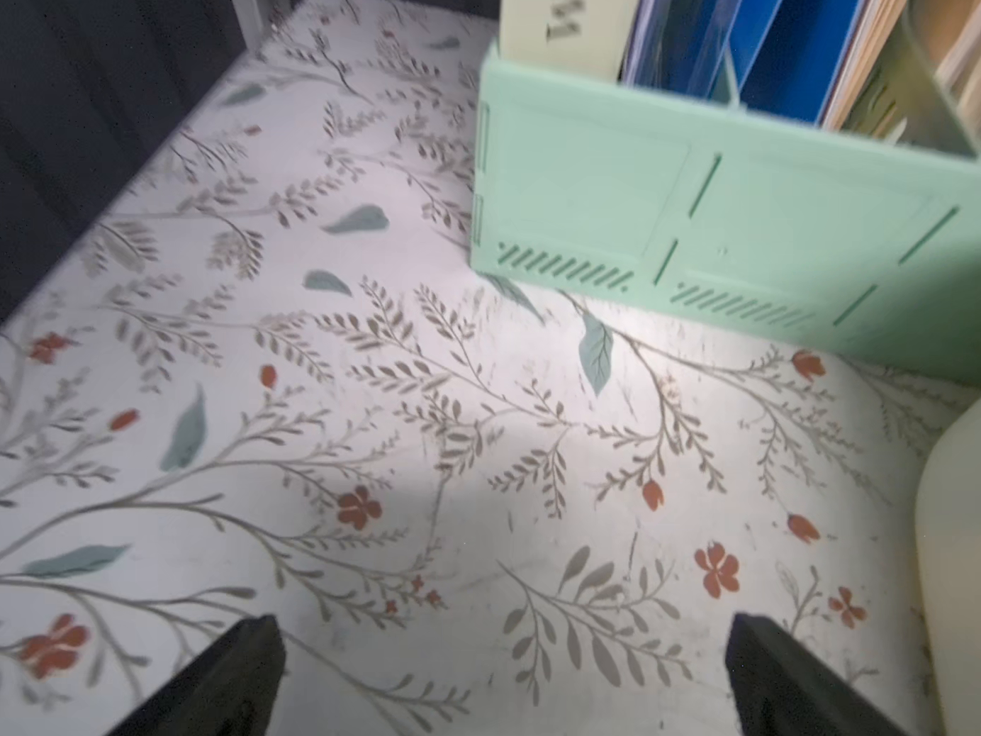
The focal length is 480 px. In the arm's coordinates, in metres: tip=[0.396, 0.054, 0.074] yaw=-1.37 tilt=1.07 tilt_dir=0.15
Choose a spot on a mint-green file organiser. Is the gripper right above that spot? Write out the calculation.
Mint-green file organiser: pixel (878, 252)
Spot straight below the gripper: (480, 666)
Error right in the picture ≈ 0.141 m
Error up in the picture ≈ 0.119 m
Picture right, in the arm's axes = (cos(yaw), sin(yaw)) = (cos(-1.37), sin(-1.37)) = (0.199, -0.980)
Picture up, in the arm's axes = (-sin(yaw), cos(yaw)) = (0.980, 0.199)
Move = error right × picture right + error up × picture up = 0.141 × (0.199, -0.980) + 0.119 × (0.980, 0.199) = (0.145, -0.114) m
New position = tip + move = (0.396, 0.054) + (0.145, -0.114) = (0.541, -0.060) m
Distance to move = √(0.145² + (-0.114)²) = 0.184 m
Lined up (within 0.02 m)? 0.184 ≥ 0.02, so no
